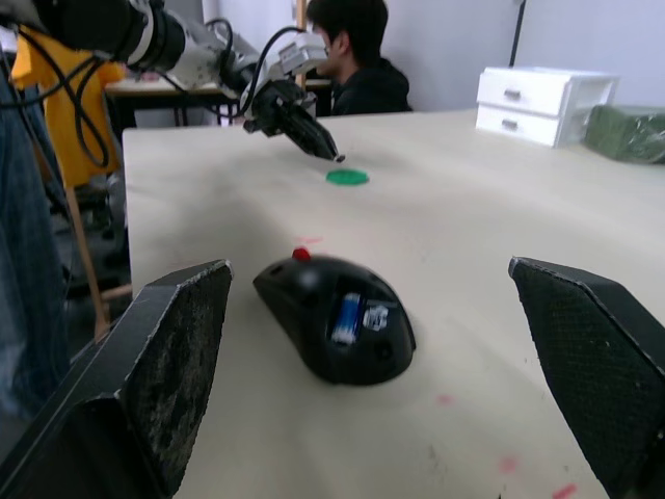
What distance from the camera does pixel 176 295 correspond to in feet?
0.229

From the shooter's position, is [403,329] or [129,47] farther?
[129,47]

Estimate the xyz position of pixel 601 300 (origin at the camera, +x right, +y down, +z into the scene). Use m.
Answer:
(0.049, 0.010, 0.070)

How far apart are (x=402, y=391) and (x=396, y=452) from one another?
0.033 meters

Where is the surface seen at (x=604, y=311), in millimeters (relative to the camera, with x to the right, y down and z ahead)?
(48, 12, 68)

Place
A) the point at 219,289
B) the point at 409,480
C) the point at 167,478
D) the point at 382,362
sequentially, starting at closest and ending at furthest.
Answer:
the point at 167,478
the point at 219,289
the point at 409,480
the point at 382,362

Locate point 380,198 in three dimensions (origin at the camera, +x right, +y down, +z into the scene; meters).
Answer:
(0.056, -0.047, 0.415)

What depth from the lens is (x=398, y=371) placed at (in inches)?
7.40

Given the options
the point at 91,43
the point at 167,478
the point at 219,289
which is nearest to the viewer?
the point at 167,478

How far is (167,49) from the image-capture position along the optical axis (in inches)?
15.54

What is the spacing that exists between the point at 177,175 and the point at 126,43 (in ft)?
0.509

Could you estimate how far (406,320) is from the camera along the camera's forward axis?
0.668 feet

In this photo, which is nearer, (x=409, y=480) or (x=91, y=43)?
(x=409, y=480)

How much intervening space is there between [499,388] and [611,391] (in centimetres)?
12.9

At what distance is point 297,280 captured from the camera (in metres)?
0.222

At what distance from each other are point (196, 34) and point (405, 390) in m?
0.415

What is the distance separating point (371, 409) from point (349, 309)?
0.049m

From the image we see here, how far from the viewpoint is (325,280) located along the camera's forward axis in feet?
0.708

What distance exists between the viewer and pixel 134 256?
0.306 metres

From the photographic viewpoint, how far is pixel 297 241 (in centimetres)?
32.3

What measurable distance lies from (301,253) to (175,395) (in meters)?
0.182

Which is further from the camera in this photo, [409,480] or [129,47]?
[129,47]

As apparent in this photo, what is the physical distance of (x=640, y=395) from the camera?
0.060 m
